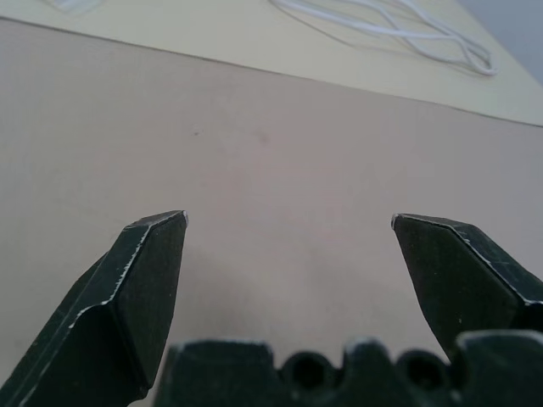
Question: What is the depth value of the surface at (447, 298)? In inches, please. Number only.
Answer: 2.9

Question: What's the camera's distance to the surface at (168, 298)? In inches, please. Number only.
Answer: 3.2

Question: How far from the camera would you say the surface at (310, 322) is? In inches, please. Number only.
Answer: 4.8

